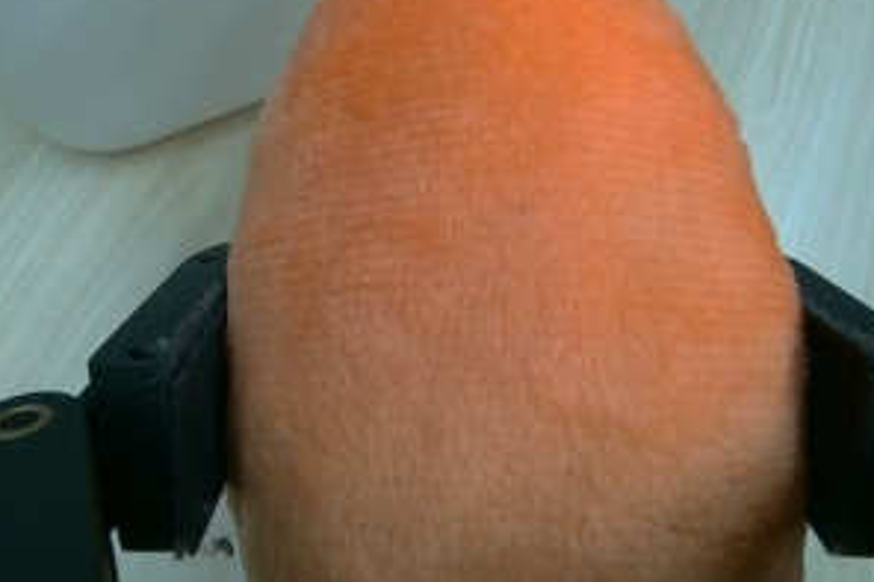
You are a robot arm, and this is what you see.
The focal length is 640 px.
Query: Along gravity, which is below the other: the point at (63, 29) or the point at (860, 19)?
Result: the point at (860, 19)
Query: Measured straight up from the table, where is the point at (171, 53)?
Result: 0.045 m
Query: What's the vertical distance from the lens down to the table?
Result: 0.215 m
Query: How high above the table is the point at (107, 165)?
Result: 0.000 m
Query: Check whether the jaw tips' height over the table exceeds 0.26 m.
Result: no
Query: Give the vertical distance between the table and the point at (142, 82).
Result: 0.037 m
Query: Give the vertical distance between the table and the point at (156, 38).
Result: 0.052 m
